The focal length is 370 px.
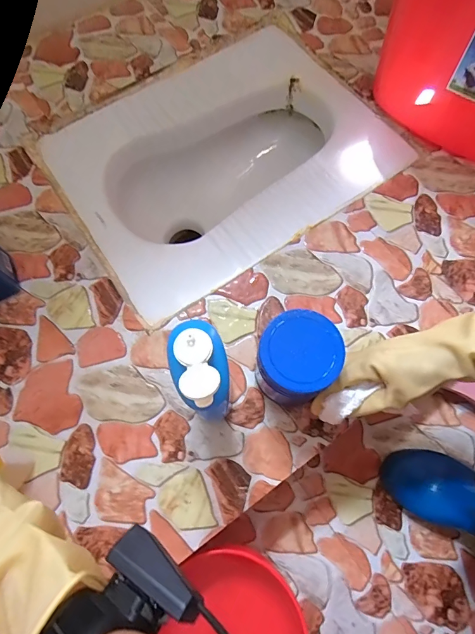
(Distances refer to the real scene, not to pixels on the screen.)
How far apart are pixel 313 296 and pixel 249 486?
0.265 meters

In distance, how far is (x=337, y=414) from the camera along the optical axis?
16.14 inches

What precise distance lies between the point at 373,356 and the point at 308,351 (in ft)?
0.264

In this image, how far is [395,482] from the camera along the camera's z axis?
1.809 ft

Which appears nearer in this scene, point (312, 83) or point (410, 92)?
point (312, 83)

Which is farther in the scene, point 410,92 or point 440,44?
point 410,92

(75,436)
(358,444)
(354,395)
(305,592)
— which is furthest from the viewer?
(358,444)

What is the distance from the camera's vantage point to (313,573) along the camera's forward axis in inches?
20.60

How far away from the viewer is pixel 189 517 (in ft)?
1.431

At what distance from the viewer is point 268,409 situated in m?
0.477

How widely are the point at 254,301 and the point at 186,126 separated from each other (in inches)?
15.86

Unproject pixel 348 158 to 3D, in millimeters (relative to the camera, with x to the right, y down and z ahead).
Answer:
(189, -270, 632)

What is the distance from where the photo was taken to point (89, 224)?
1.951ft

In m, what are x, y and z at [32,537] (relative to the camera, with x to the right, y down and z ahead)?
(-0.138, 0.148, 0.249)

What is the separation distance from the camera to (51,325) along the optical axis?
0.517 metres

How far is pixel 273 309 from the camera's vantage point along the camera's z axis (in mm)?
522

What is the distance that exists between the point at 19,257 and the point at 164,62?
0.457m

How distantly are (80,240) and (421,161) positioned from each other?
56.5 centimetres

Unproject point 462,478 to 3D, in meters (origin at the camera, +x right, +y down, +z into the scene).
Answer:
(0.321, 0.231, 0.529)

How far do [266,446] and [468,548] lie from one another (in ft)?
1.149

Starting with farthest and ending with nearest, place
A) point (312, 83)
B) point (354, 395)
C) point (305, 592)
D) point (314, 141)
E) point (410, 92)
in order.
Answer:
point (410, 92) > point (314, 141) > point (312, 83) > point (305, 592) > point (354, 395)

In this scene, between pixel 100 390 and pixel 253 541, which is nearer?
pixel 100 390

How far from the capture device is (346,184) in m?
0.613
